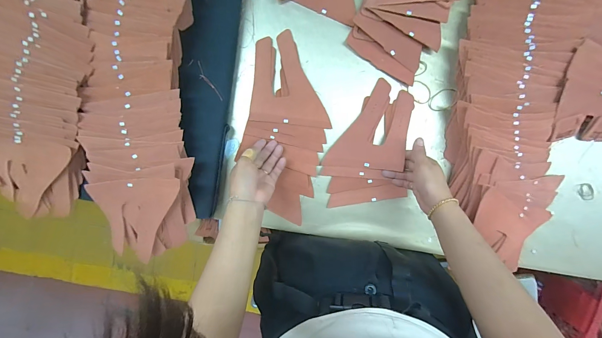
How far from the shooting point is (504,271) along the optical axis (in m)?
0.335

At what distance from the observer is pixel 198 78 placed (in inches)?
18.81

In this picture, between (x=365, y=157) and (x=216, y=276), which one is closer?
(x=216, y=276)

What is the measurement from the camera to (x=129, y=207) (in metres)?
0.474

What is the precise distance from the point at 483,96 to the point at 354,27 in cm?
24.9

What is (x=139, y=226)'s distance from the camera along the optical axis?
0.493 metres

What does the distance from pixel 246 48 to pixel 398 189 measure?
0.387m

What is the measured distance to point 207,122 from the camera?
1.609 feet

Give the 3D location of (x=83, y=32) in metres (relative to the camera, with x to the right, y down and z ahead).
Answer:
(-0.343, -0.215, 0.431)

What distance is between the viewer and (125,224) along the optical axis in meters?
0.491

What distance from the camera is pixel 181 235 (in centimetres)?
52.4

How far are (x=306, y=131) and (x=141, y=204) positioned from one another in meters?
0.318

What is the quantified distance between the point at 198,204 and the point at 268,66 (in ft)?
0.930

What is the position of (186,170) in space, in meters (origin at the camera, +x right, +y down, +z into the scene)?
(-0.197, 0.003, 0.472)

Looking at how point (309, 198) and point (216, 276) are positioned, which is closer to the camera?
point (216, 276)

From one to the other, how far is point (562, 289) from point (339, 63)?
37.28 inches

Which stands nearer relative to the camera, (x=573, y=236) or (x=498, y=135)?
(x=498, y=135)

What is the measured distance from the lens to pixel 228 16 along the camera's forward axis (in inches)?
18.91

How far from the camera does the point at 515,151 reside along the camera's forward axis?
46.7 cm

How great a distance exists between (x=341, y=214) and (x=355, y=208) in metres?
0.029

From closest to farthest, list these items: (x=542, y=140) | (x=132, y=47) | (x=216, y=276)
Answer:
(x=216, y=276), (x=132, y=47), (x=542, y=140)

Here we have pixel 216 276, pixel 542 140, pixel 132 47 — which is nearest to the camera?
pixel 216 276

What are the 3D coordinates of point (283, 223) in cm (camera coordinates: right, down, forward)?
(-3.5, 10.6, 53.1)
